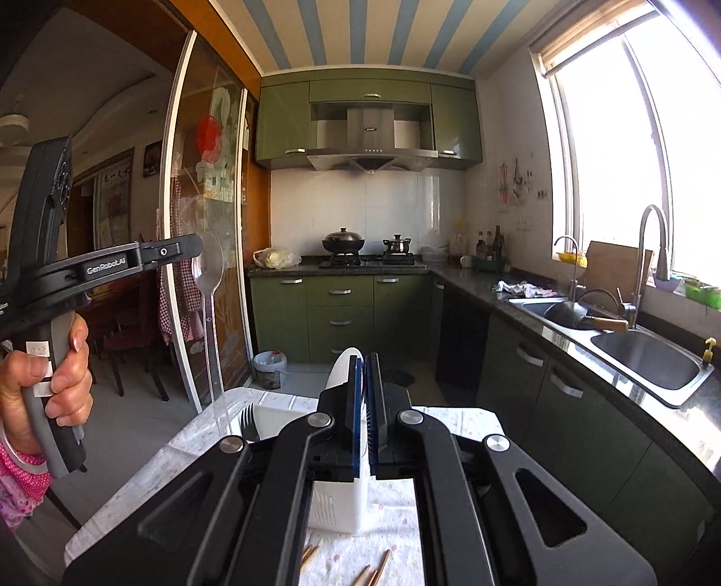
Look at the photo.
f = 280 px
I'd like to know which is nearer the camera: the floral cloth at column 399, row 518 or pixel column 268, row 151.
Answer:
floral cloth at column 399, row 518
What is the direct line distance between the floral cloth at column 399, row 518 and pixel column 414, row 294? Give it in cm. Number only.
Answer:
169
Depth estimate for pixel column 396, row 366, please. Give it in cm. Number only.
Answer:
207
